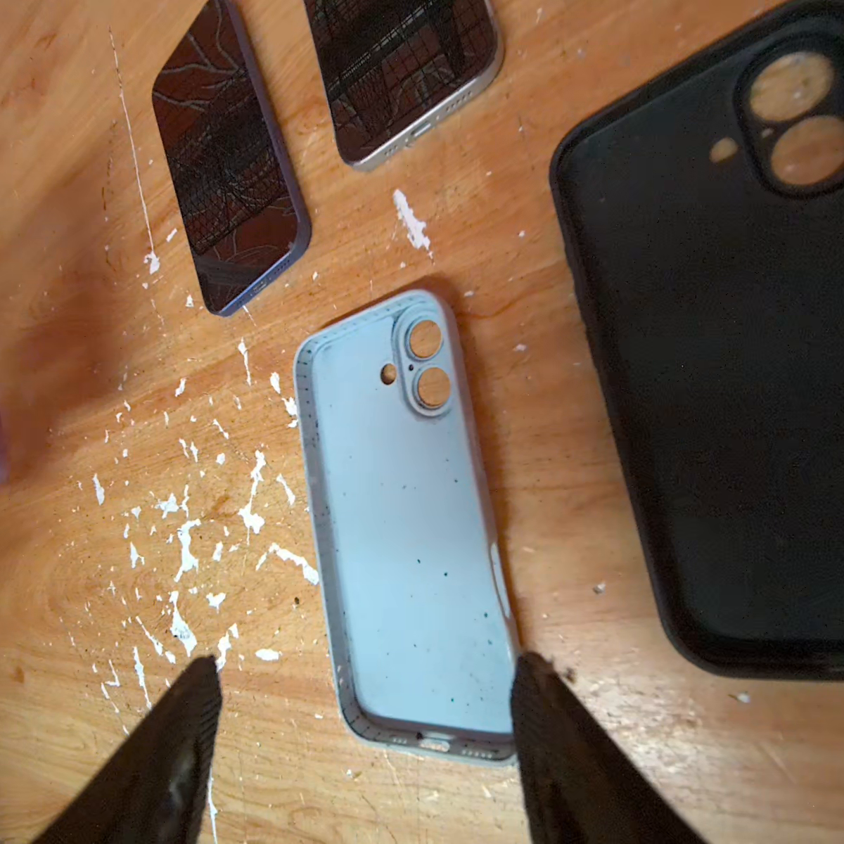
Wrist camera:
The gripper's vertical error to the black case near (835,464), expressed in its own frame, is 2.5 centimetres up.
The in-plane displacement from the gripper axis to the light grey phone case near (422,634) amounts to 2.2 centimetres right and 6.1 centimetres down.
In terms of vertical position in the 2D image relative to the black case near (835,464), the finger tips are further down.
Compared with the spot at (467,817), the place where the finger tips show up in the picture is higher.
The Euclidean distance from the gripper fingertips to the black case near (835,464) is 12.1 centimetres.
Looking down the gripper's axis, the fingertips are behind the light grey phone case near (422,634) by 5.9 centimetres.
